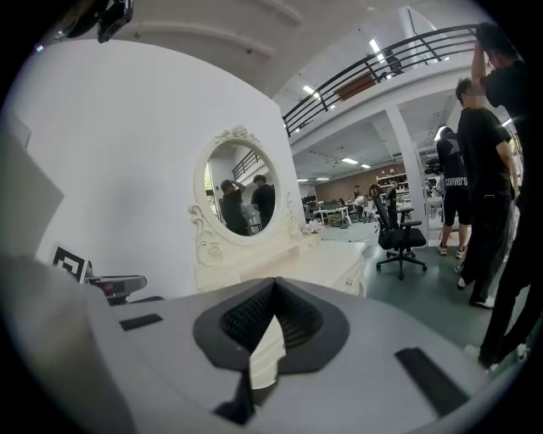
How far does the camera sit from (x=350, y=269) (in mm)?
534

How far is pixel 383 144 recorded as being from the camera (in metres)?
2.813

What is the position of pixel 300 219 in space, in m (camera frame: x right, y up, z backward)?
(0.202, -0.033, -0.975)

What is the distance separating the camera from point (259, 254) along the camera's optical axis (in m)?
0.664

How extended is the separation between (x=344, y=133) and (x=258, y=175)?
2657 millimetres

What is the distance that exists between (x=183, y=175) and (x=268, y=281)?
67.6cm

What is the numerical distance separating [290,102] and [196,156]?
426.6 centimetres

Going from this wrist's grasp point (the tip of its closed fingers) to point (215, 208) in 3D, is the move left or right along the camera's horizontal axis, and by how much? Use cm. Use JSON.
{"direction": "left", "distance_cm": 29.0}

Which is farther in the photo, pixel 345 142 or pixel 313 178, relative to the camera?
pixel 313 178

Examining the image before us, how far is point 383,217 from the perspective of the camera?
1.316 metres

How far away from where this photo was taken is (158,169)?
0.465 m

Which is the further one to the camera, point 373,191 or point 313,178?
point 313,178

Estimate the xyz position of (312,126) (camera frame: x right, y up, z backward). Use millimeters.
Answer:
(850, 1991, -2466)

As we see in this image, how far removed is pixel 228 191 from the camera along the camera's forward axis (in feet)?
2.199

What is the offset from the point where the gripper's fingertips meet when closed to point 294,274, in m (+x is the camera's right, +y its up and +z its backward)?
(0.101, -0.220, -0.455)

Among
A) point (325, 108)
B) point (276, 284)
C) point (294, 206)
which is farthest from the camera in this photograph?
point (325, 108)

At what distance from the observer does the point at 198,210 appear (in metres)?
0.544

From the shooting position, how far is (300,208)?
0.998 metres

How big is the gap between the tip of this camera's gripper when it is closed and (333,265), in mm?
562

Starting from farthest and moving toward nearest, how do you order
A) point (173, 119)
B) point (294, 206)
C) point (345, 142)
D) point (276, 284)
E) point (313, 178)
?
point (313, 178), point (345, 142), point (294, 206), point (173, 119), point (276, 284)

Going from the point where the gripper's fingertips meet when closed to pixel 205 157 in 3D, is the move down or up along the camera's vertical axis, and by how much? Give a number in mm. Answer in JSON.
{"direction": "up", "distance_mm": 346}

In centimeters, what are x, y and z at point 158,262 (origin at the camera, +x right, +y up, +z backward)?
(-53.2, -21.4, -44.7)

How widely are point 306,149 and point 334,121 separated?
100.9cm

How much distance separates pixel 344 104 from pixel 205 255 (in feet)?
10.072

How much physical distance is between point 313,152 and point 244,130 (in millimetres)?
3166

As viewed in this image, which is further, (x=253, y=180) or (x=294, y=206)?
(x=294, y=206)

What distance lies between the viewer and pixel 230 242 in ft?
2.061
